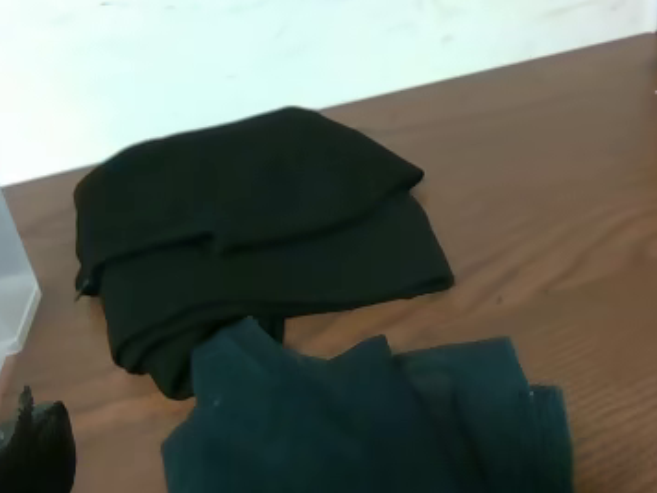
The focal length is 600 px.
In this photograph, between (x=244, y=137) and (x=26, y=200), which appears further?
(x=26, y=200)

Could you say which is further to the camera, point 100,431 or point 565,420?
point 100,431

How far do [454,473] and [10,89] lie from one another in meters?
0.473

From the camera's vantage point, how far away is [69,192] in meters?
0.531

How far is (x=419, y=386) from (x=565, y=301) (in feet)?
0.353

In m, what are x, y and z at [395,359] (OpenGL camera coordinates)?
(0.034, -0.056, -0.300)

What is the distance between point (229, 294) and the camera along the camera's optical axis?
0.331m

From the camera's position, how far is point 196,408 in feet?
0.920

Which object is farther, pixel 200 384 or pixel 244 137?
pixel 244 137

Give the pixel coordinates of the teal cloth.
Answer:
(371, 442)

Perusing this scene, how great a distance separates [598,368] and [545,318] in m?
0.042

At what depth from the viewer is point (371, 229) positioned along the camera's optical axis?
0.384m

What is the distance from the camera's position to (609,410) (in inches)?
10.29

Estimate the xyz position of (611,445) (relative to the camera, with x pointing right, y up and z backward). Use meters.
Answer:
(0.120, -0.085, -0.247)

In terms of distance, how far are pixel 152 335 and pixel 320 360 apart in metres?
0.092

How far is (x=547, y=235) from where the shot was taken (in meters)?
0.375

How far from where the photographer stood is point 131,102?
539mm

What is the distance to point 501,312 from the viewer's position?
0.326 meters
